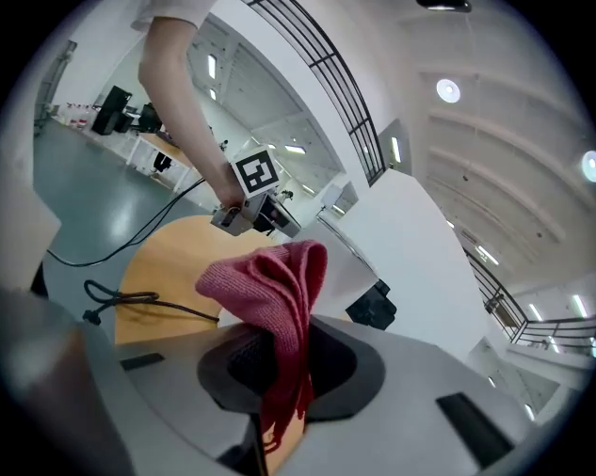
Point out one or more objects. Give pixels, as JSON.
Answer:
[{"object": "cloth", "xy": [269, 284]}, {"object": "kettle", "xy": [347, 265]}]

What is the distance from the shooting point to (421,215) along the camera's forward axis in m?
2.540

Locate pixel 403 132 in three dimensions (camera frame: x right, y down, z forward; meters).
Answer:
(3.261, -3.311, 3.302)

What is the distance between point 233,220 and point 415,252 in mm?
3264

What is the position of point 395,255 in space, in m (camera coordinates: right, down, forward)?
(2.003, 0.338, 2.586)

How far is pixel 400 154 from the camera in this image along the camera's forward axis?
438.2cm

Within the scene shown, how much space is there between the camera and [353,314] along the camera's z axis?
84.93 inches

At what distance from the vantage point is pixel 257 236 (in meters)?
0.713

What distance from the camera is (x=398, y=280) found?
7.770 ft

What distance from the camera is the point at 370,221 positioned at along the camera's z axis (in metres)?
3.207

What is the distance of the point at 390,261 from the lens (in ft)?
8.540

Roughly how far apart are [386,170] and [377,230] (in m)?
1.915

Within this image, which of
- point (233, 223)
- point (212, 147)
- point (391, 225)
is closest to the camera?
point (212, 147)

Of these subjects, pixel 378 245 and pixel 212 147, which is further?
pixel 378 245

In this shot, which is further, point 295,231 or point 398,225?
point 398,225

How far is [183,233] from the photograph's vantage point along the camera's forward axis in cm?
32.1

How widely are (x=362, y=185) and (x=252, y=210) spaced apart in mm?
3834

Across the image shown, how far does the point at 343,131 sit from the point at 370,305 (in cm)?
323.2
